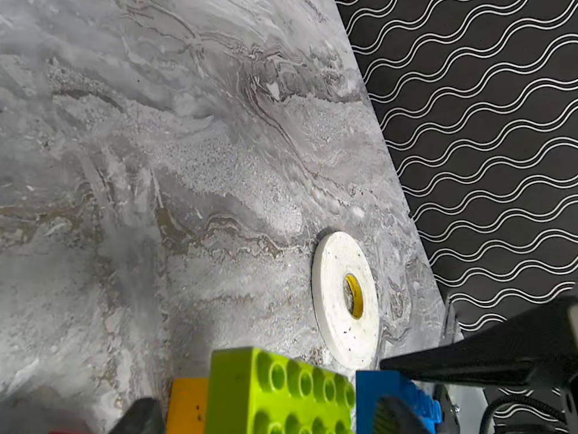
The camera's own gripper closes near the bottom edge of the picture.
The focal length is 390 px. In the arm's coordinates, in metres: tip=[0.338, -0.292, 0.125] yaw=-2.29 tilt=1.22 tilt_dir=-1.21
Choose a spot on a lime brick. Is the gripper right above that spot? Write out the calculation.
Lime brick: at (279, 414)
Going straight down, the gripper lands at: (49, 426)
Gap right in the picture ≈ 0.029 m
Gap up in the picture ≈ 0.002 m
Picture right, in the arm's axes = (cos(yaw), sin(yaw)) = (cos(-2.29), sin(-2.29)) = (-0.659, -0.752)
Picture up, in the arm's axes = (-sin(yaw), cos(yaw)) = (0.752, -0.659)
Move = gap right · picture right + gap up · picture up = 0.029 · (-0.659, -0.752) + 0.002 · (0.752, -0.659) = (-0.018, -0.023) m
New position = tip + move = (0.338, -0.292) + (-0.018, -0.023) = (0.320, -0.315) m
Distance to move = √((-0.018)² + (-0.023)²) = 0.029 m
Lined up (within 0.02 m)? 0.029 ≥ 0.02, so no
